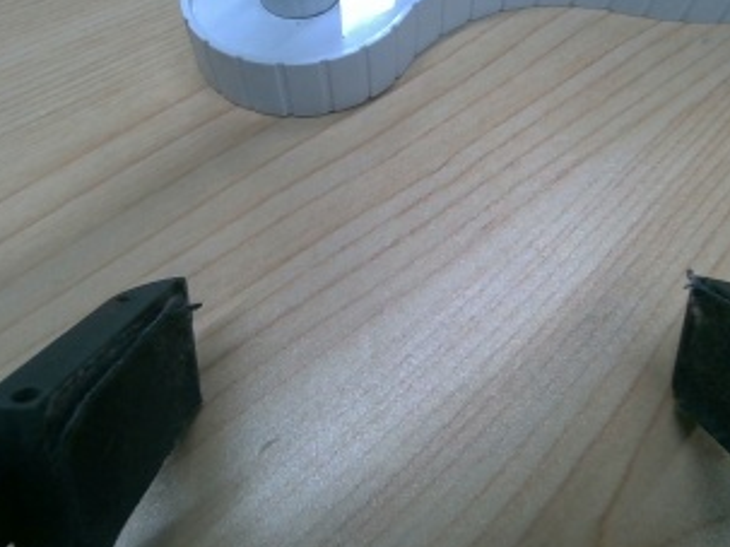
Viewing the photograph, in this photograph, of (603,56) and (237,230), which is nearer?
(237,230)

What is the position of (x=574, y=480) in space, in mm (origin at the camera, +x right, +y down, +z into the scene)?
(36, 35, 87)

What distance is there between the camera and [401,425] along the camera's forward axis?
9.3 cm

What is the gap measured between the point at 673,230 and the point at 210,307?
0.098 meters

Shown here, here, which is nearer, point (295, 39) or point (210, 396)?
point (210, 396)

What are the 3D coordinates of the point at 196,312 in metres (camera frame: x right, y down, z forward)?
(-0.033, 0.008, 0.104)

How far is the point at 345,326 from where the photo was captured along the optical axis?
0.334ft

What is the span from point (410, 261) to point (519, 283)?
0.022m

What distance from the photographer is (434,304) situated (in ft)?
0.339

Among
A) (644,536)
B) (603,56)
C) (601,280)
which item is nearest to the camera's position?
(644,536)

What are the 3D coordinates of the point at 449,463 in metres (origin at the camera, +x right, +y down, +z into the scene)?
(0.015, 0.033, 0.090)

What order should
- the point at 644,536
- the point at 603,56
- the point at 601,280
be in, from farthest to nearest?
the point at 603,56, the point at 601,280, the point at 644,536

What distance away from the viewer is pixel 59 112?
13.0 cm

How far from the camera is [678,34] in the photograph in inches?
5.39

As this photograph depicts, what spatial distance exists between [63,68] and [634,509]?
0.162 m

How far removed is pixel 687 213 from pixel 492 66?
59 millimetres

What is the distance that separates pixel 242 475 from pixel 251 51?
88mm

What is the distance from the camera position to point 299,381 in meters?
0.097

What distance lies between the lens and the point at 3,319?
10.5 cm

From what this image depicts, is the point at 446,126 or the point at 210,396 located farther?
the point at 446,126

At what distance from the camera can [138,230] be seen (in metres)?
0.114

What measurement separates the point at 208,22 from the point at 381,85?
0.140 ft

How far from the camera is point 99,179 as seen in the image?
0.120 meters
